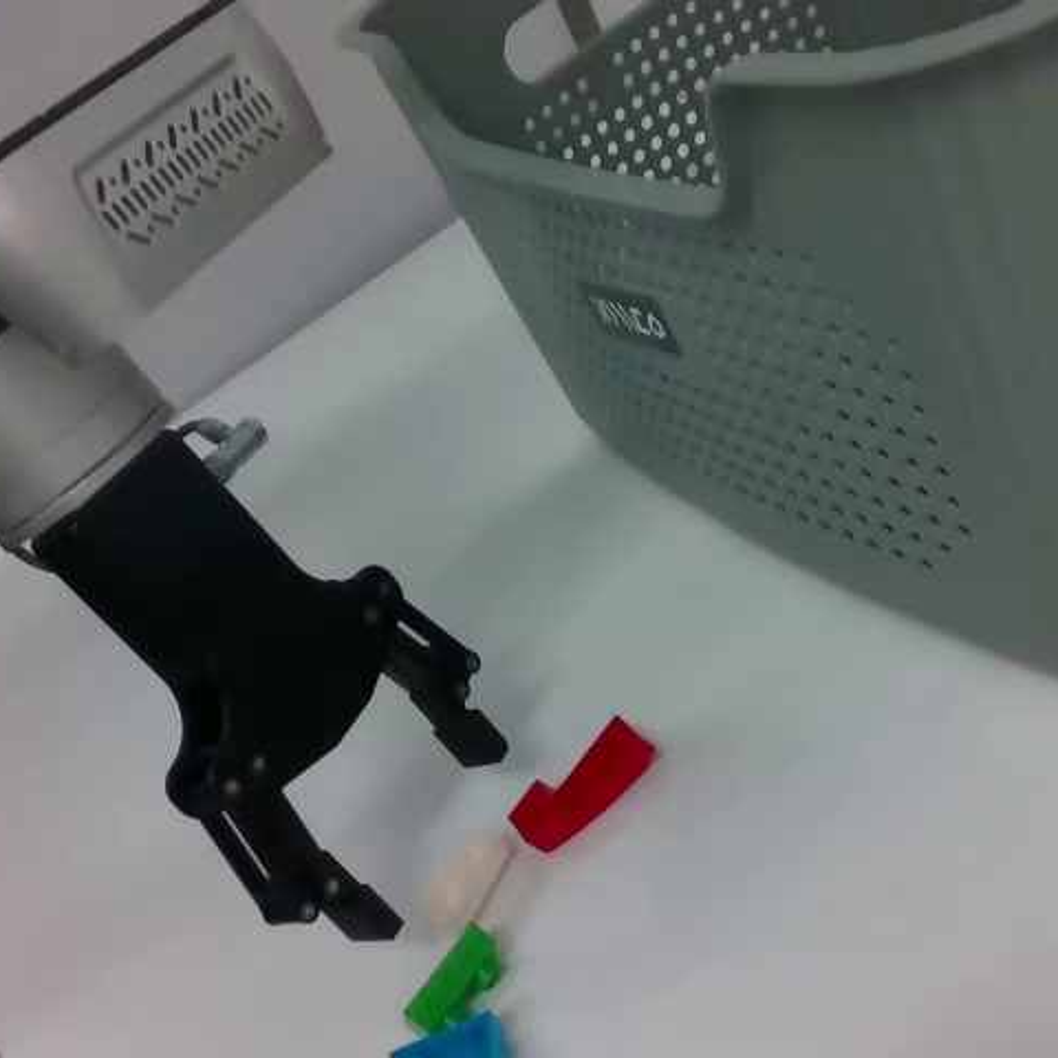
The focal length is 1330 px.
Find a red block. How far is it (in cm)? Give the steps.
Pixel: (585, 781)
Edge pixels: (523, 837), (643, 736)
Apparent size = sqrt((643 - 523)^2 + (837 - 736)^2) = 157 px
Real size: about 4.9 cm
Distance from the camera = focal length * real size / apparent size = 1330 * 4.9 / 157 = 41.5 cm
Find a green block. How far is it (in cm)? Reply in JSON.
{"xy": [455, 977], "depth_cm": 38.1}
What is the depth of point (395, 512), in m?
0.629
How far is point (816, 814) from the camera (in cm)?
38.4
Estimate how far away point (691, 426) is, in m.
0.456
